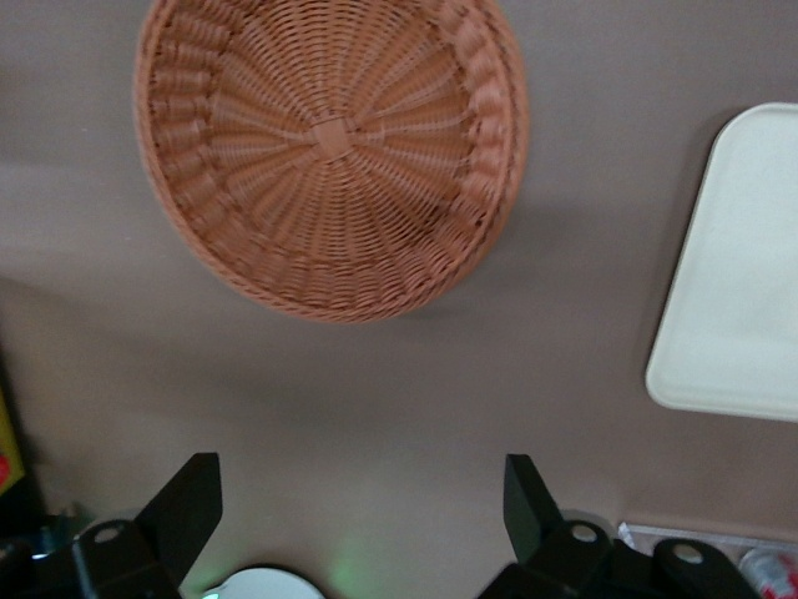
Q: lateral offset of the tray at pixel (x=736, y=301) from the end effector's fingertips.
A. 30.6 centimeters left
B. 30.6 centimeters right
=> B. 30.6 centimeters right
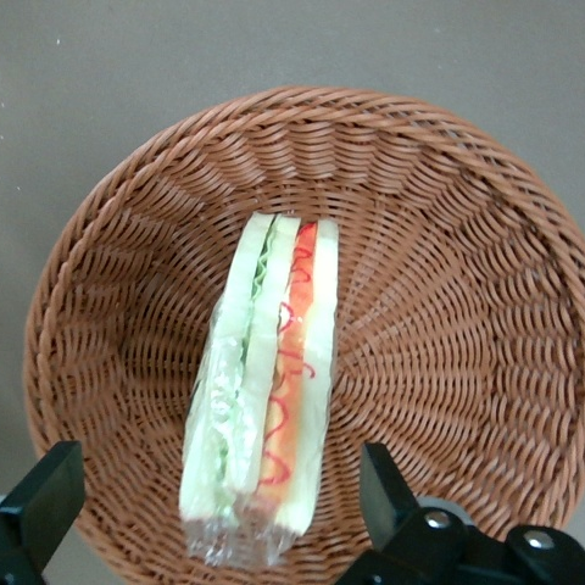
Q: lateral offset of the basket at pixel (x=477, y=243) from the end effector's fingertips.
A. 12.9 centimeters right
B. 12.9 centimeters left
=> A. 12.9 centimeters right
